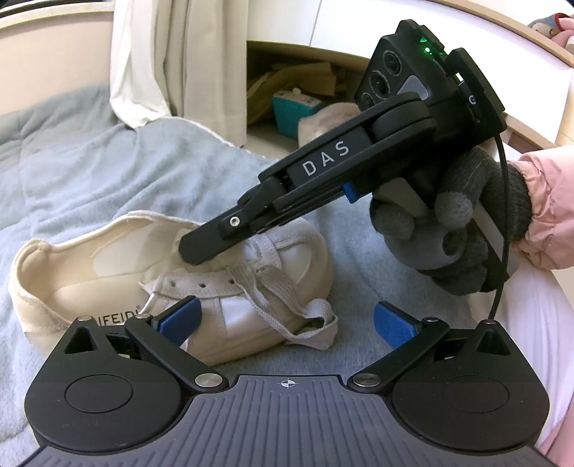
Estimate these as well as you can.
What depth does the camera see the point at (156, 445) at? I need it in millimetres. Leave out the unit.
36

Roughly how far is the blanket located at (89, 161) from the point at (344, 17) in the actual scene? I need it in millimetres. Leave out the unit.
544

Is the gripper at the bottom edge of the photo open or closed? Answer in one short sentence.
The gripper is open.

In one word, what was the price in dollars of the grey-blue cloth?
Unknown

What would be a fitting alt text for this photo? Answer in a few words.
Gloved hand with black device over cream item

What's the distance from my viewpoint to the blanket located at (89, 161)? I need it in millimetres. Leave out the unit.
327

